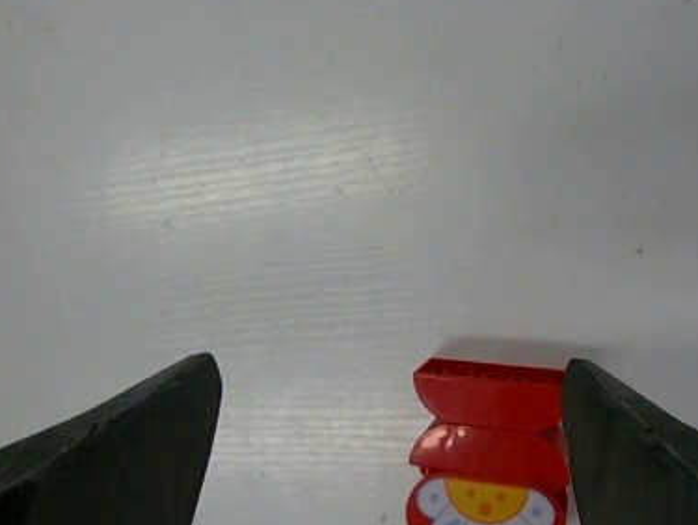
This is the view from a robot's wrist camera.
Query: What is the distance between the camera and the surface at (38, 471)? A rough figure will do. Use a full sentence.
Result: Judging by eye, the surface at (38, 471) is 89 millimetres from the camera.
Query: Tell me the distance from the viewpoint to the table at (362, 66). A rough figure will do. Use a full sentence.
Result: From where the picture was taken, the table at (362, 66) is about 318 millimetres away.
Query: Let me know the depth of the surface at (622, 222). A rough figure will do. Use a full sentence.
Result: Looking through the camera, the surface at (622, 222) is about 288 millimetres away.
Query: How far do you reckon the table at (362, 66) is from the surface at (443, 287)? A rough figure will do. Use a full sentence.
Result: From the table at (362, 66) to the surface at (443, 287) it is 102 millimetres.
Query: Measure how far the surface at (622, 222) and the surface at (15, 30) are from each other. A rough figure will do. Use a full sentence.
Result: The 3D distance between the surface at (622, 222) and the surface at (15, 30) comes to 300 millimetres.
